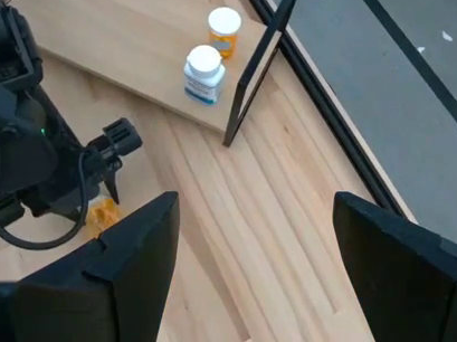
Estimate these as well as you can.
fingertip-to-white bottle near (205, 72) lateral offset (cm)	left 3.6
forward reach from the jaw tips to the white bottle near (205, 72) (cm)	35.2
